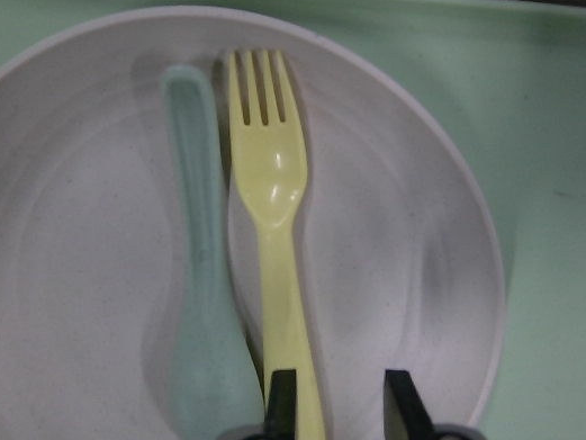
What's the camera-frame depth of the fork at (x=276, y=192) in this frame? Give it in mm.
It's roughly 178 mm from the lens.
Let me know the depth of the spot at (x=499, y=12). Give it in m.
Somewhere near 0.176 m.
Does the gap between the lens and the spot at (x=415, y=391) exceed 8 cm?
Yes
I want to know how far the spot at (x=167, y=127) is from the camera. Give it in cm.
That's 17.9 cm.
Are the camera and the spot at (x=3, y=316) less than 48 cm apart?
Yes
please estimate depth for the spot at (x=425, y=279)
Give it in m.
Maybe 0.192 m.
